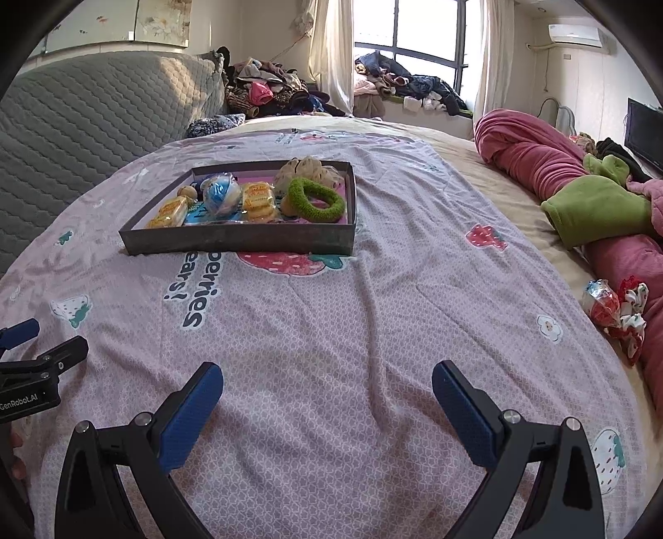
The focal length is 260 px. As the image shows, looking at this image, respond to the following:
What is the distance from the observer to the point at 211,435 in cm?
11.1

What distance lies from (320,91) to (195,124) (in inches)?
50.78

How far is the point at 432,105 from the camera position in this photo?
2.01 meters

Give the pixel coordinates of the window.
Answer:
(425,31)

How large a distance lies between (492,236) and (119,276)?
1.547 feet

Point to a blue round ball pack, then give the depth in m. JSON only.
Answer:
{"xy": [222, 195], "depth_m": 0.268}

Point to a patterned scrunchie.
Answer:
[633, 323]

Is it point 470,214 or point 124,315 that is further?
point 470,214

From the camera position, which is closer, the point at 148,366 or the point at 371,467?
the point at 371,467

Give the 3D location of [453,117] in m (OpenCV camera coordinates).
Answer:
(1.365, -1.895, 2.065)

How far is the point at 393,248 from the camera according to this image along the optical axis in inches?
10.30

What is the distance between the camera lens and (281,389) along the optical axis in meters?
0.14

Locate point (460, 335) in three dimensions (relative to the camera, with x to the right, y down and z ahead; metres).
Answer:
(0.097, 0.034, 0.169)

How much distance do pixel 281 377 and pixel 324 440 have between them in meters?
0.05

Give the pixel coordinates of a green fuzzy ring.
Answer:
(317, 199)

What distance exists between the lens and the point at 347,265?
241mm

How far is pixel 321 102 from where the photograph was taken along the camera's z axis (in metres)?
1.72

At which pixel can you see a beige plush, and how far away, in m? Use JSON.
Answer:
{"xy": [309, 170], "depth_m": 0.313}

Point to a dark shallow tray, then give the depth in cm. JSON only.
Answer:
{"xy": [240, 241], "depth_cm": 24.9}

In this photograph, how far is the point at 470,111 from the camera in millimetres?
2023

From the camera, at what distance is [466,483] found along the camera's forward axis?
9.4 centimetres

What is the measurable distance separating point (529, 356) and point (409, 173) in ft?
1.29

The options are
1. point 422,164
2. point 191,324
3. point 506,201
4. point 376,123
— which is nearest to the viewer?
point 191,324
